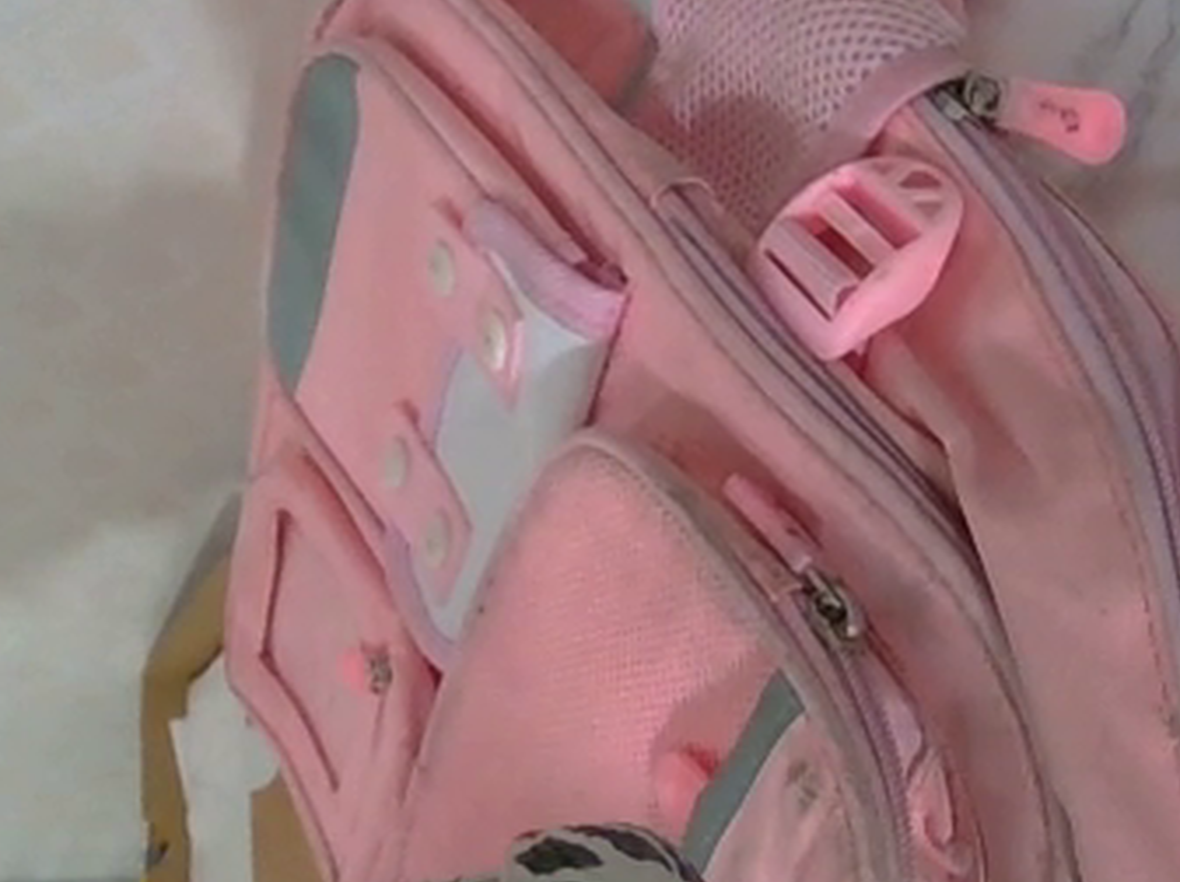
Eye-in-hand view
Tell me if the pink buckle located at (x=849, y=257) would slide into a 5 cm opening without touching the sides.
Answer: yes
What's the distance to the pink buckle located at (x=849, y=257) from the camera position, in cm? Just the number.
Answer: 24.9
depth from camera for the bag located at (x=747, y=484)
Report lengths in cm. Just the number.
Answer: 25.4
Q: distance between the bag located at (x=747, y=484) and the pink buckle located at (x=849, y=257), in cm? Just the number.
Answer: 4.5
